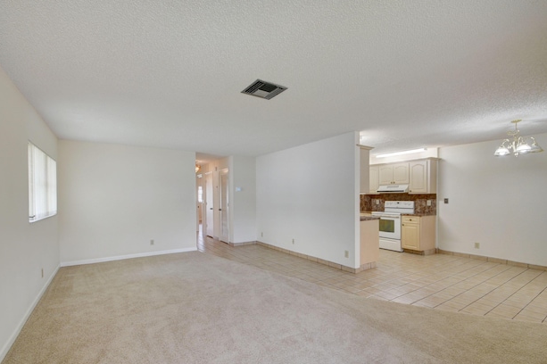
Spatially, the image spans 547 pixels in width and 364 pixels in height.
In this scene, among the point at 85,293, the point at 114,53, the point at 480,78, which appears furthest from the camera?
the point at 85,293

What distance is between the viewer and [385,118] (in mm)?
3741

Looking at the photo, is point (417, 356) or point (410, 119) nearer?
point (417, 356)

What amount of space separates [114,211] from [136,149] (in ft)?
4.61

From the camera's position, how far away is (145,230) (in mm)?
5959

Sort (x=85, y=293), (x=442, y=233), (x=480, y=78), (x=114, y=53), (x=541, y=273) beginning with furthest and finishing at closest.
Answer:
(x=442, y=233) → (x=541, y=273) → (x=85, y=293) → (x=480, y=78) → (x=114, y=53)

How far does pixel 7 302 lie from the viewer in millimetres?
2412

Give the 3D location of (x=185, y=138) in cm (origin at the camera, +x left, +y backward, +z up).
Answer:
(165, -504, 81)

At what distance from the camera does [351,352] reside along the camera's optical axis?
2274 millimetres

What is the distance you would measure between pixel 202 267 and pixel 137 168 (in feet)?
8.71

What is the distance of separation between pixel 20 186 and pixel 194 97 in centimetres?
196

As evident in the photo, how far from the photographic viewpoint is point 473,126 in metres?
4.17

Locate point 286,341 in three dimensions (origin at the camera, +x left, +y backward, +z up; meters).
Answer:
(-0.12, -2.47, -1.47)

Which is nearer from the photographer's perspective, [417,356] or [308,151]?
[417,356]

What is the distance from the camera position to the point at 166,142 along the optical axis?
5392mm

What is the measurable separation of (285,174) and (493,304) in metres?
4.32

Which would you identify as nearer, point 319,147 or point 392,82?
point 392,82

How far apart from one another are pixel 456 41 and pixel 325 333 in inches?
105

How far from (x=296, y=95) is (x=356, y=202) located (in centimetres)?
250

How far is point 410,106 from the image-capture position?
10.6ft

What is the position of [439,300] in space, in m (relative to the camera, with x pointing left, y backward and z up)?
(-2.15, -3.43, -1.53)

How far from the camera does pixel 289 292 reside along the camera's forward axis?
3703mm

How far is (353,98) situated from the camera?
2.98 m
